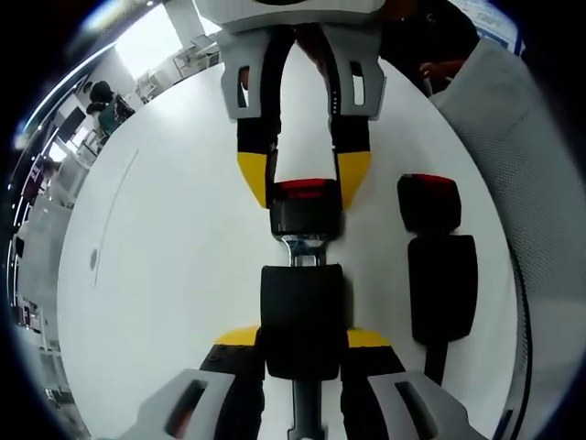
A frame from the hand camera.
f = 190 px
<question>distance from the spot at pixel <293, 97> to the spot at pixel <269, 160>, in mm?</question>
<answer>188 millimeters</answer>
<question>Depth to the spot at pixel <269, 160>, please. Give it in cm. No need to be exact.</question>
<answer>12 centimeters</answer>
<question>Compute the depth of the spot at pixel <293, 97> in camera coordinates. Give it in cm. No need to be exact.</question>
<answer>23 centimeters</answer>
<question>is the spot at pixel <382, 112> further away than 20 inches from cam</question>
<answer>no</answer>
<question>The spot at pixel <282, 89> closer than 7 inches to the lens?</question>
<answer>no</answer>
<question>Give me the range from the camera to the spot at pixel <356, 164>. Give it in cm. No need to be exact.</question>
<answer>11 centimeters</answer>
